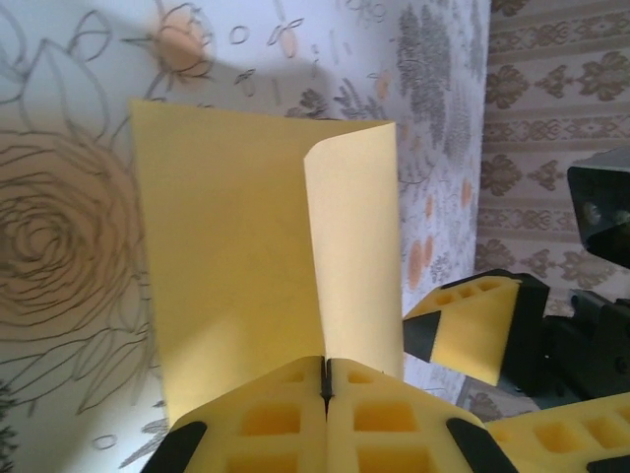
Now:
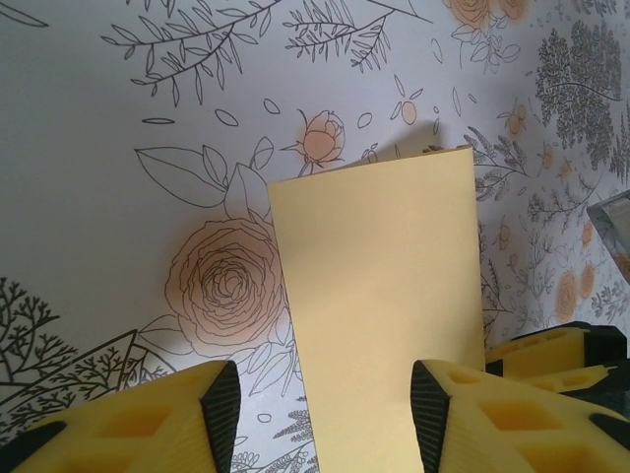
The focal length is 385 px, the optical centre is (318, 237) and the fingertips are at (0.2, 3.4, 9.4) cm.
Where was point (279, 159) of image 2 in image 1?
[119, 53]
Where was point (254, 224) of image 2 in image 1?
[78, 146]
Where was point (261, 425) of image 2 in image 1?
[100, 453]
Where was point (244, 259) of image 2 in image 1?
[62, 201]
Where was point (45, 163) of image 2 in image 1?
out of view
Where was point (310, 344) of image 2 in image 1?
[176, 327]
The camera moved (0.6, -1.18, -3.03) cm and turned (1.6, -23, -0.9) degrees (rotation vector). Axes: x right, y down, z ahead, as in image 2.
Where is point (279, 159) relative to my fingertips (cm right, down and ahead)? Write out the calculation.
Same point in image 1: (119, 53)
Lens distortion: small
Corrected for the turn = (119, 53) rotated by (-1.6, 23, 0.9) degrees = (292, 83)
Disparity in y = 83 - 159 = -76 px
Pixels from centre = 83 - 237 = -154 px
Depth = (focal length · move down - pixels from centre · move ahead) / disparity = (385 · (-1.18) - (-154) · (-3.03)) / (-76) = (-454.3 - 466.62) / (-76) = -920.92 / (-76) = 12.1 cm
Right of the camera = (x - centre x) · depth / focal length = (279 - 318) · 12.1 / 385 = -1.2 cm
Down from the camera = (y - centre y) · depth / focal length = (159 - 237) · 12.1 / 385 = -2.5 cm
Offset = (right, down, depth) - fingertips = (-1.2, -2.5, 12.1) - (0.2, 3.4, 9.4) = (-1.4, -5.9, 2.7) cm
Is that point where the fingertips would close? no
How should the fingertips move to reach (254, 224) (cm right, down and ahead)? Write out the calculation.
Same point in image 1: (78, 146)
Lens distortion: small
Corrected for the turn = (78, 146) rotated by (-1.6, 23, 0.9) degrees = (259, 167)
Disparity in y = 167 - 224 = -57 px
Pixels from centre = 167 - 237 = -70 px
Depth = (focal length · move down - pixels from centre · move ahead) / disparity = (385 · (-1.18) - (-70) · (-3.03)) / (-57) = (-454.3 - 212.1) / (-57) = -666.4 / (-57) = 11.7 cm
Right of the camera = (x - centre x) · depth / focal length = (254 - 318) · 11.7 / 385 = -1.9 cm
Down from the camera = (y - centre y) · depth / focal length = (224 - 237) · 11.7 / 385 = -0.4 cm
Offset = (right, down, depth) - fingertips = (-1.9, -0.4, 11.7) - (0.2, 3.4, 9.4) = (-2.1, -3.8, 2.3) cm
Is that point where the fingertips would close? no
